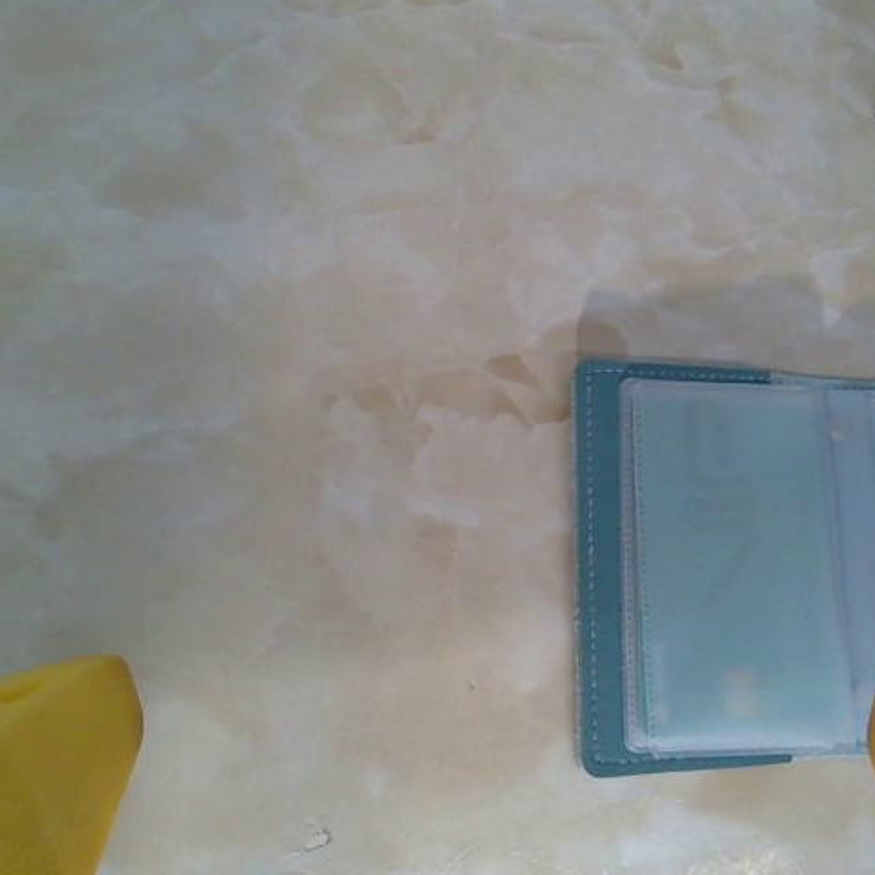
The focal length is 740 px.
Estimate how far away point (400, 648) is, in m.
0.18
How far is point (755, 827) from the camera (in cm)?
18.7
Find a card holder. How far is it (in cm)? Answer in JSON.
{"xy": [793, 536], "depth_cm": 19.6}
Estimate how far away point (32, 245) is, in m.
0.17
